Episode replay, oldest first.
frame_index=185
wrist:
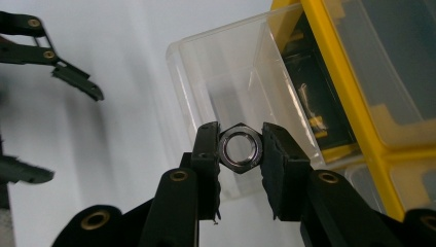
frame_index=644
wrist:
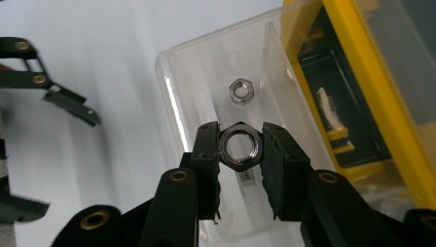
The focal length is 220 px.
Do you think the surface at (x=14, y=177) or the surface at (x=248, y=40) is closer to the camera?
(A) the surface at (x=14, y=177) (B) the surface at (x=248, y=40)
B
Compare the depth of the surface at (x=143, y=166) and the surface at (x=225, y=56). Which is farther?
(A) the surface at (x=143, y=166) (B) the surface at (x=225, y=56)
A
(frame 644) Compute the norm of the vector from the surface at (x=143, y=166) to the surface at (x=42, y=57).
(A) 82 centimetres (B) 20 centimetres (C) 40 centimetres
B
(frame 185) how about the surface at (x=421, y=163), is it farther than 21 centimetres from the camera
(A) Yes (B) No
B
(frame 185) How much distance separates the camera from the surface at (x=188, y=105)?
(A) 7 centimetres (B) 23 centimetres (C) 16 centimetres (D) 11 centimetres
C
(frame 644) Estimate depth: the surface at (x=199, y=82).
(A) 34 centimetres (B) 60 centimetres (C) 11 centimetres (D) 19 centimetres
D
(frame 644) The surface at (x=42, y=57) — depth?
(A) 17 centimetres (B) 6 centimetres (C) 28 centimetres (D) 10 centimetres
C
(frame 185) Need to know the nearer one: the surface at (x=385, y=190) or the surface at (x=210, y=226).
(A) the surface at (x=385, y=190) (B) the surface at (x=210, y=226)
A
